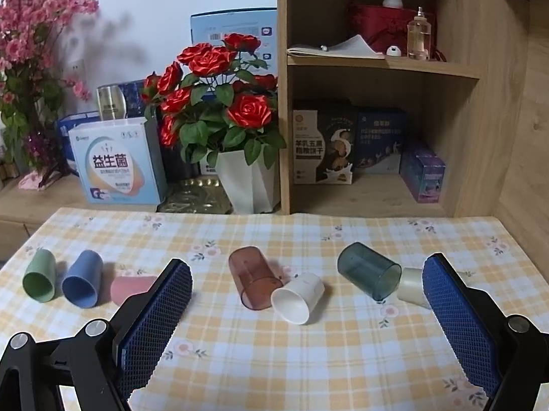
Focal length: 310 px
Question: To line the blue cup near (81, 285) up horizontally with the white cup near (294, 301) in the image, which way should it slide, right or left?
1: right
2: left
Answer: 1

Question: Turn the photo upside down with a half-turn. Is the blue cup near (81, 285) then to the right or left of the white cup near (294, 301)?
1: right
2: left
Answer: 1

